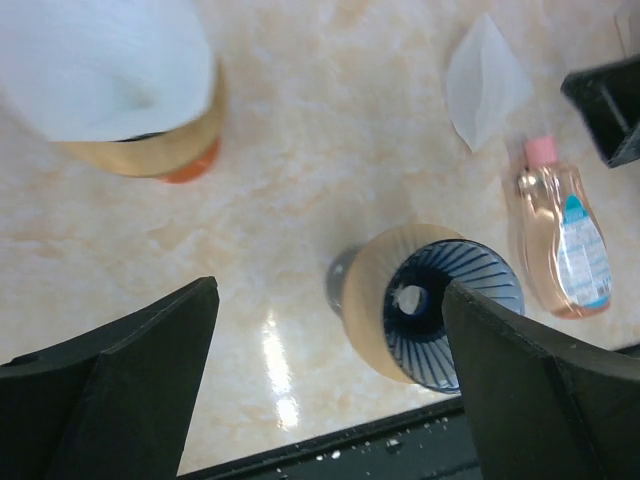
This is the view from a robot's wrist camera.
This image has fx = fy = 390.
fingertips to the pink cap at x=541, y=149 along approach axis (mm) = 274
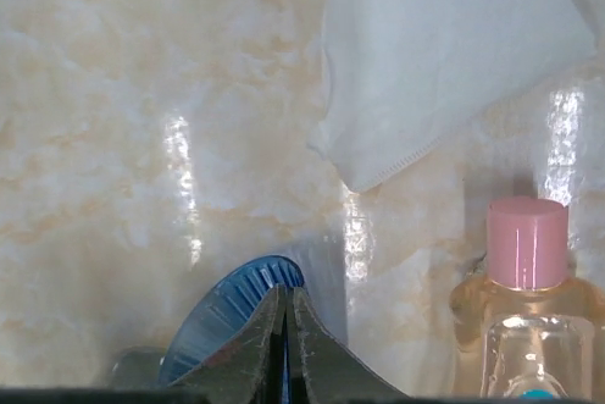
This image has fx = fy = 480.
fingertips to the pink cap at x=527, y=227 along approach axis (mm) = 38
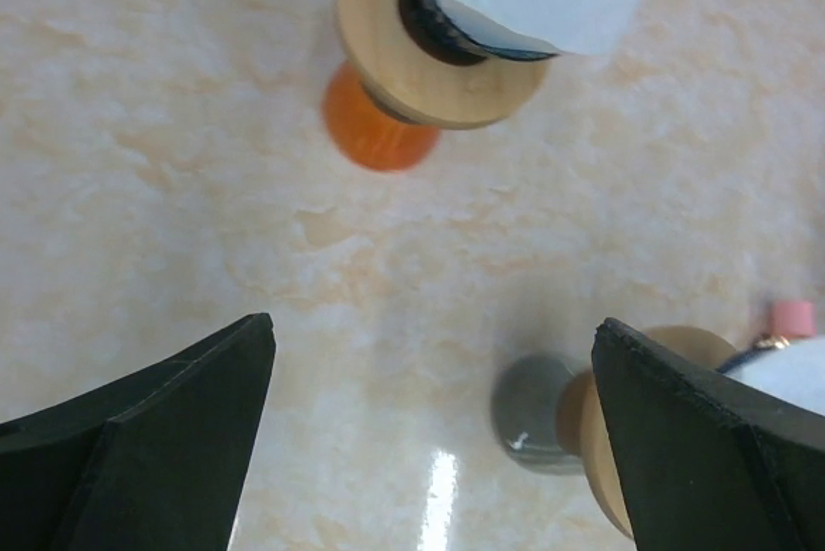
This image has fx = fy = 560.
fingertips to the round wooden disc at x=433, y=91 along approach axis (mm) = 159
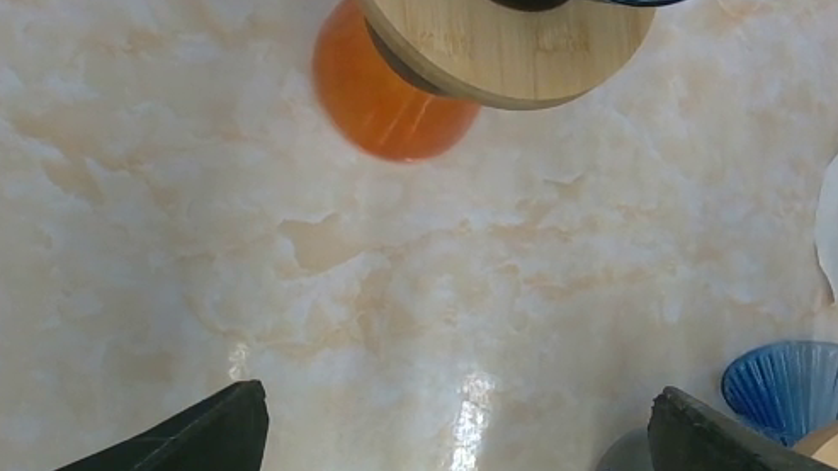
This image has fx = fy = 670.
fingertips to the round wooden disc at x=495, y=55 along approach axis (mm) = 124
